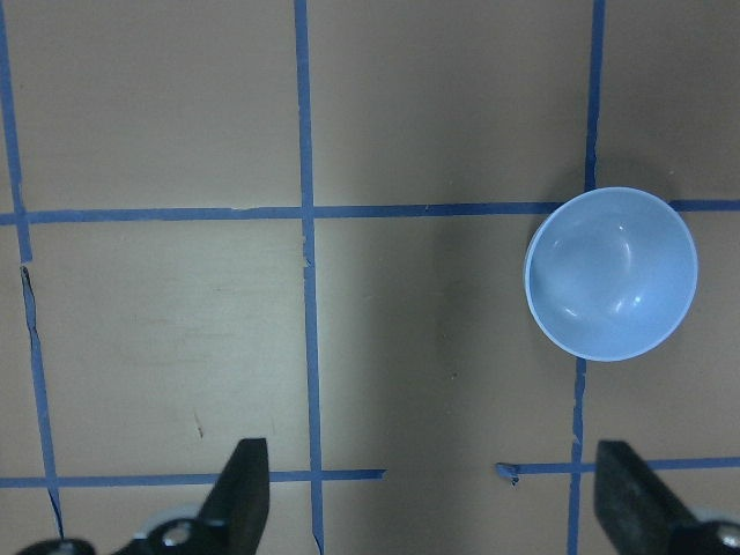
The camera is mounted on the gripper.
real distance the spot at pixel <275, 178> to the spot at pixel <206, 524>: 0.376 m
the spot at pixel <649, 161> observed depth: 0.452 m
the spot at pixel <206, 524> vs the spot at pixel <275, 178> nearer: the spot at pixel <206, 524>
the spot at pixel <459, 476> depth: 0.510 m
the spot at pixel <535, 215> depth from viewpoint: 0.462 m
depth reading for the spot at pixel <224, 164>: 0.448 m
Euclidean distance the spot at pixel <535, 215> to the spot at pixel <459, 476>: 0.252 m
